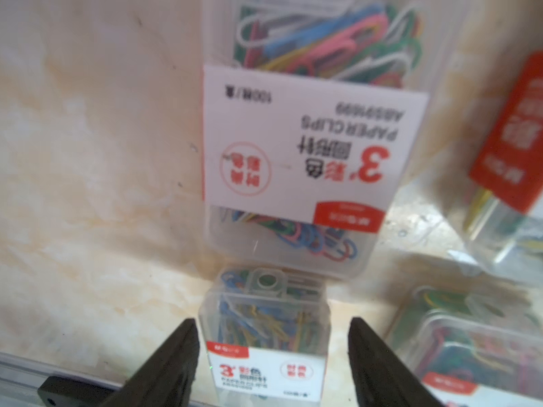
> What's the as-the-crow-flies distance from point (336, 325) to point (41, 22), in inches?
approx. 6.4 inches
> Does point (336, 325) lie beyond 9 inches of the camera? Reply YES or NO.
NO
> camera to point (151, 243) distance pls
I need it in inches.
approx. 4.3 inches
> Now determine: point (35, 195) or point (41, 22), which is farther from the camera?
point (35, 195)
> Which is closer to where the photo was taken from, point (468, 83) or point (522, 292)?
point (468, 83)
